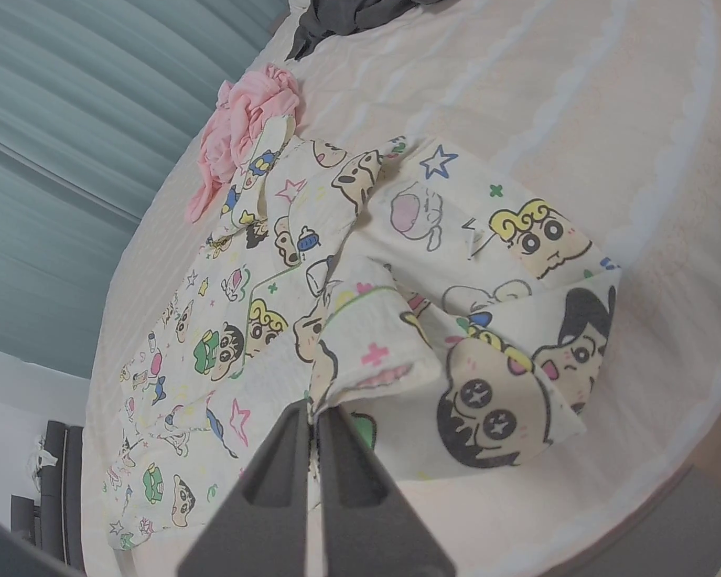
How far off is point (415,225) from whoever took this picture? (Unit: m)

0.162

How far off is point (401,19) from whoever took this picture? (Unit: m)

0.265

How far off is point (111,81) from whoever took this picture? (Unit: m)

0.717

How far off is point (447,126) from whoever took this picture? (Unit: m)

0.169

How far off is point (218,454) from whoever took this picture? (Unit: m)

0.167

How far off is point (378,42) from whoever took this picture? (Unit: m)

0.274

